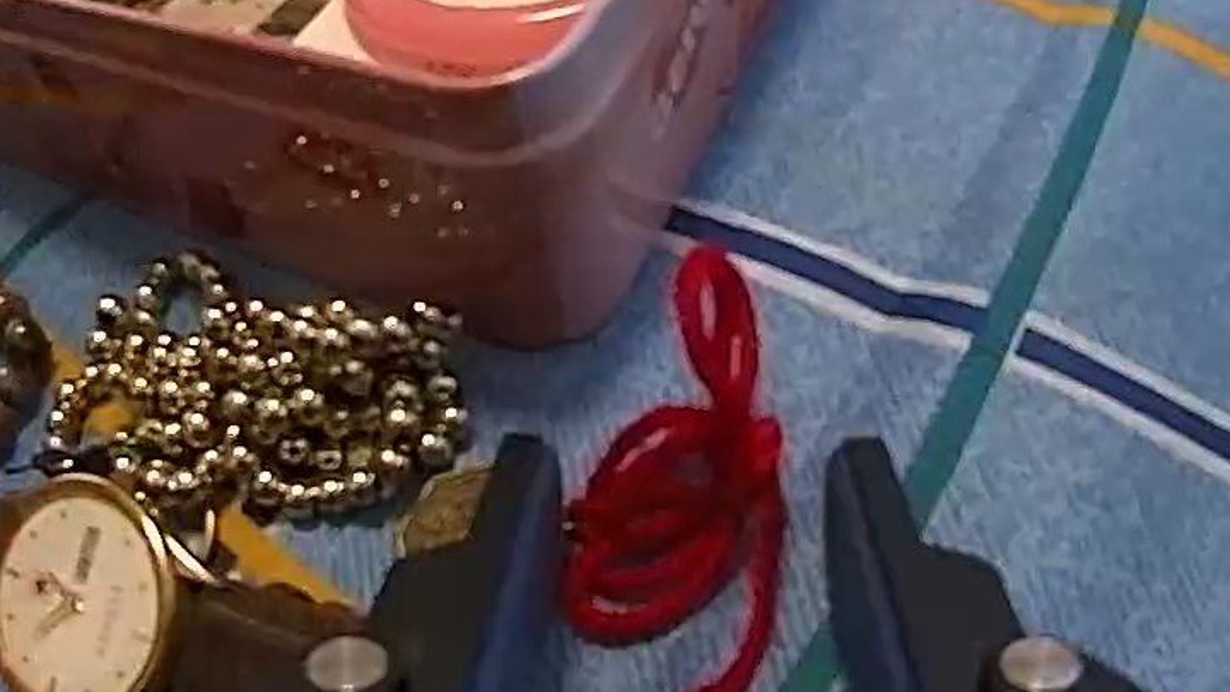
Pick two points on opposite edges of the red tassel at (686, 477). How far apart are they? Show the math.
Actual size: about 2.4 cm
Endpoints: (597, 467), (780, 489)
Apparent size = sqrt((780 - 597)^2 + (489 - 467)^2) = 184 px
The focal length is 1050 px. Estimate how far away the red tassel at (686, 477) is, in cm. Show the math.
Depth = focal length * actual size / apparent size = 1050 * 2.4 / 184 = 13.7 cm
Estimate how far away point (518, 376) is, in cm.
14.8
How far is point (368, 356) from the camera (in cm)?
13.5
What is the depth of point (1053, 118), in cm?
17.1
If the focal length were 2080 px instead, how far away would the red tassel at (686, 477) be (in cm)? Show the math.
Depth = focal length * actual size / apparent size = 2080 * 2.4 / 184 = 27.1 cm
